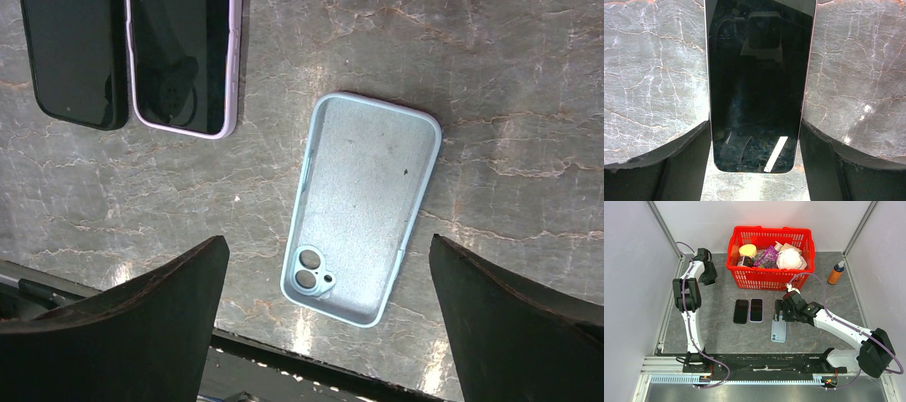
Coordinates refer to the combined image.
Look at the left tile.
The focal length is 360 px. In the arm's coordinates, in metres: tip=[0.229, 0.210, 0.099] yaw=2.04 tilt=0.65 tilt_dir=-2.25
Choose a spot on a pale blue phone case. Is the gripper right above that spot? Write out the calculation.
Pale blue phone case: at (365, 193)
Spot straight below the gripper: (370, 189)
Offset right in the picture ≈ -0.004 m
Offset up in the picture ≈ -0.003 m
Picture right, in the arm's axes = (cos(yaw), sin(yaw)) = (cos(2.04), sin(2.04)) = (-0.452, 0.892)
Picture up, in the arm's axes = (-sin(yaw), cos(yaw)) = (-0.892, -0.452)
Move = offset right × picture right + offset up × picture up = -0.004 × (-0.452, 0.892) + (-0.003) × (-0.892, -0.452) = (0.004, -0.002) m
Target = tip + move = (0.229, 0.210) + (0.004, -0.002) = (0.233, 0.208) m
Distance to move = √(0.004² + (-0.002)²) = 0.004 m
Lined up (within 0.02 m)? 0.004 < 0.02, so yes
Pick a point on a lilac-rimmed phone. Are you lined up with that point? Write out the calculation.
Lilac-rimmed phone: at (184, 63)
Spot straight below the gripper: (370, 189)
Offset right in the picture ≈ -0.118 m
Offset up in the picture ≈ 0.079 m
Picture right, in the arm's axes = (cos(yaw), sin(yaw)) = (cos(2.04), sin(2.04)) = (-0.452, 0.892)
Picture up, in the arm's axes = (-sin(yaw), cos(yaw)) = (-0.892, -0.452)
Move = offset right × picture right + offset up × picture up = -0.118 × (-0.452, 0.892) + 0.079 × (-0.892, -0.452) = (-0.017, -0.141) m
Target = tip + move = (0.229, 0.210) + (-0.017, -0.141) = (0.212, 0.069) m
Distance to move = √((-0.017)² + (-0.141)²) = 0.142 m
Lined up (within 0.02 m)? 0.142 ≥ 0.02, so no
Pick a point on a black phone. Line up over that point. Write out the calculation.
Black phone: at (71, 58)
Spot straight below the gripper: (370, 189)
Offset right in the picture ≈ -0.212 m
Offset up in the picture ≈ 0.085 m
Picture right, in the arm's axes = (cos(yaw), sin(yaw)) = (cos(2.04), sin(2.04)) = (-0.452, 0.892)
Picture up, in the arm's axes = (-sin(yaw), cos(yaw)) = (-0.892, -0.452)
Move = offset right × picture right + offset up × picture up = -0.212 × (-0.452, 0.892) + 0.085 × (-0.892, -0.452) = (0.020, -0.228) m
Target = tip + move = (0.229, 0.210) + (0.020, -0.228) = (0.249, -0.018) m
Distance to move = √(0.020² + (-0.228)²) = 0.229 m
Already lined up (within 0.02 m)? 0.229 ≥ 0.02, so no
